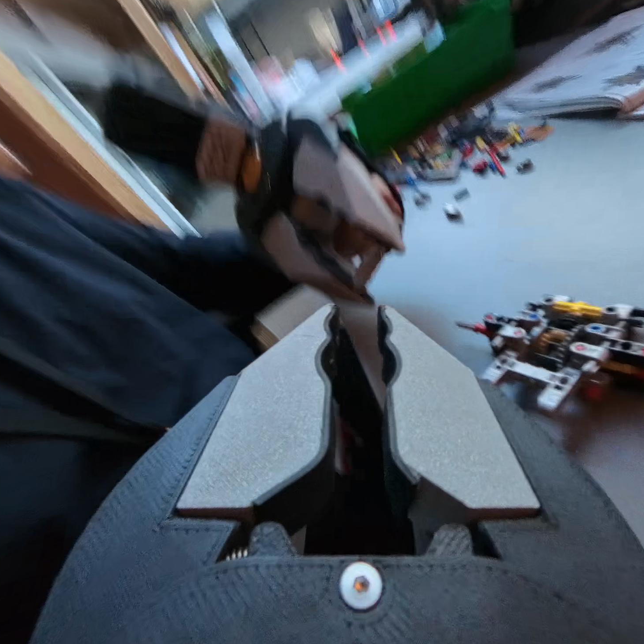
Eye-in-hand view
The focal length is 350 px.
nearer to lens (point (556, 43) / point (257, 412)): point (257, 412)
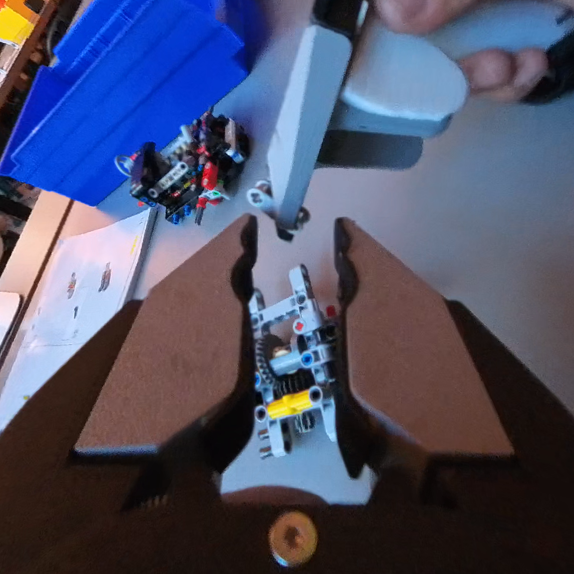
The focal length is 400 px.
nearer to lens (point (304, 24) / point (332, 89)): point (332, 89)
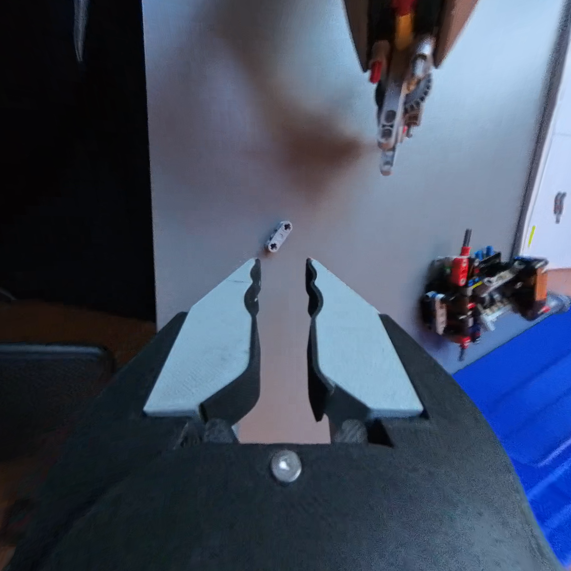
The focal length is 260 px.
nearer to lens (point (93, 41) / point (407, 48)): point (407, 48)
